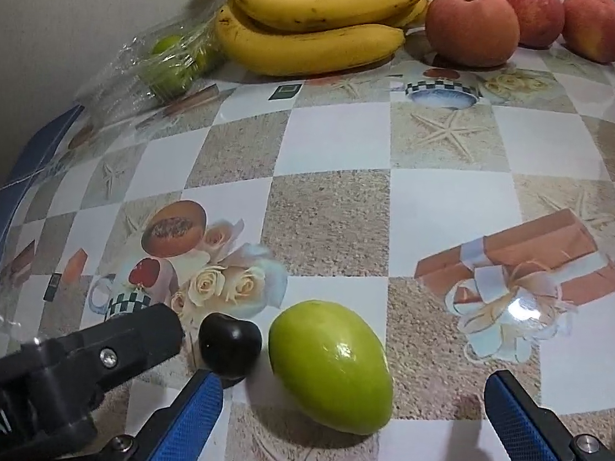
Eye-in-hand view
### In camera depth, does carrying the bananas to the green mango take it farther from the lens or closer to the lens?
Closer.

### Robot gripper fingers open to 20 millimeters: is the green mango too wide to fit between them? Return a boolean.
True

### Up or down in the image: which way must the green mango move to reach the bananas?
Up.

